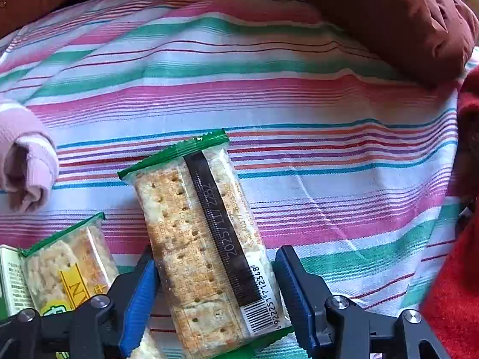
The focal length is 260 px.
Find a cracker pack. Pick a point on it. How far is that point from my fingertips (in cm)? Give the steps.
Where the fingertips would meet: pixel (220, 254), depth ≈ 12.9 cm
Cracker pack: pixel (202, 250), depth ≈ 10.4 cm
Forward = object depth − fingertip depth = 10.4 − 12.9 = -2.5 cm
Right of the fingertips ≈ -0.7 cm
Down from the fingertips ≈ -0.9 cm
Straight-line distance = √(forward² + right² + down²) = √((-2.5)² + (-0.7)² + (-0.9)²) = 2.7 cm
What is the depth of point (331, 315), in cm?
7.0
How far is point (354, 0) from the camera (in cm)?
13.8
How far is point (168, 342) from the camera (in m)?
0.107
